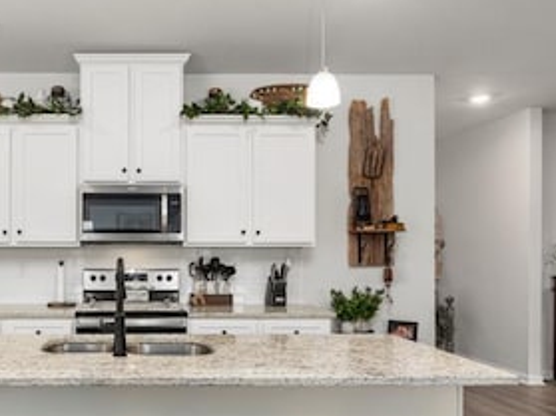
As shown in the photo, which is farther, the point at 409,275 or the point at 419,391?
the point at 409,275

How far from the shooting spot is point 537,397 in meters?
5.70

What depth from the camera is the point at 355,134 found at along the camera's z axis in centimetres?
498

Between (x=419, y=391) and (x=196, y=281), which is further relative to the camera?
(x=196, y=281)

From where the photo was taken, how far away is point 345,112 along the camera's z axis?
5.00 m

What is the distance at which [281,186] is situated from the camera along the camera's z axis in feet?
14.5

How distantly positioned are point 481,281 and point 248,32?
13.6 feet

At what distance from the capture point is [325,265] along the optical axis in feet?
15.9

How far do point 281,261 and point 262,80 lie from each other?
1454 mm

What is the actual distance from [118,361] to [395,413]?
1.05 m

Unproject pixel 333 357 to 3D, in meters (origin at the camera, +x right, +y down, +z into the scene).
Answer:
(0.19, 0.55, 2.23)

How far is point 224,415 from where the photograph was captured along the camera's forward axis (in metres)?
2.11

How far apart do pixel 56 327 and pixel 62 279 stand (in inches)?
26.3

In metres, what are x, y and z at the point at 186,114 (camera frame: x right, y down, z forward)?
(-0.67, -0.66, 4.23)

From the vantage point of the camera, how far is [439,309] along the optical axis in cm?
716

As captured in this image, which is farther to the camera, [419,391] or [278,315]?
[278,315]

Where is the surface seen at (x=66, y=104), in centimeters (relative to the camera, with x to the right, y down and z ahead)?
(-154, -76, 414)

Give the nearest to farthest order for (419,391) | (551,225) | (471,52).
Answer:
(419,391) < (471,52) < (551,225)

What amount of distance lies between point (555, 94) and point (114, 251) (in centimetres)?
418

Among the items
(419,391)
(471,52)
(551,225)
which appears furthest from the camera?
(551,225)

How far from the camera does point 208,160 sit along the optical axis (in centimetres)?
430

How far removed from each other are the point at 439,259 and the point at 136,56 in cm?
489

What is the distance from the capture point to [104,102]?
13.5 ft
